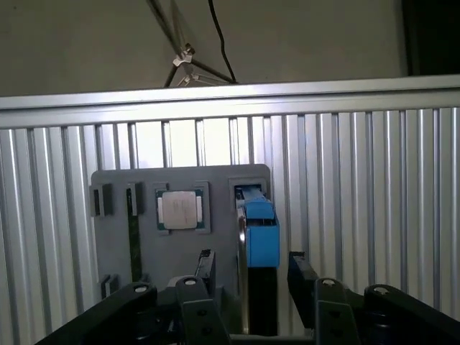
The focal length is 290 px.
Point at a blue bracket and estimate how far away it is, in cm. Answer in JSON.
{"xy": [262, 226], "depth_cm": 17.8}
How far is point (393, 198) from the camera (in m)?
0.336
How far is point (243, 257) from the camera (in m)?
0.184
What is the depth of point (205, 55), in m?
1.131
